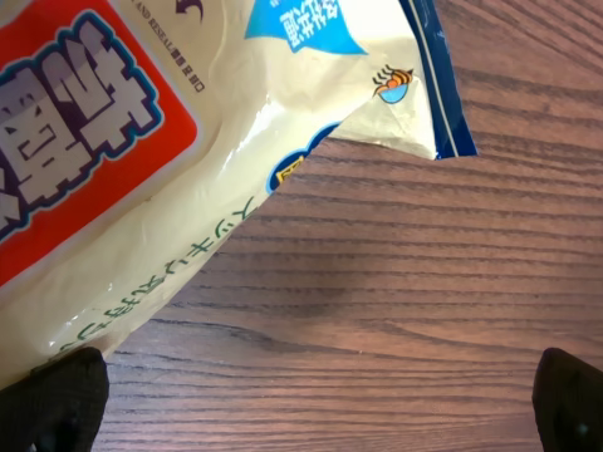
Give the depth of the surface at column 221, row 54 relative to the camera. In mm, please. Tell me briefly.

About 72mm from the camera.

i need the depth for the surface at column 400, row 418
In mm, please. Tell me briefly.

Close to 192mm.

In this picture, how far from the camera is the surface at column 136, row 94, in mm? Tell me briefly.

Approximately 74mm.

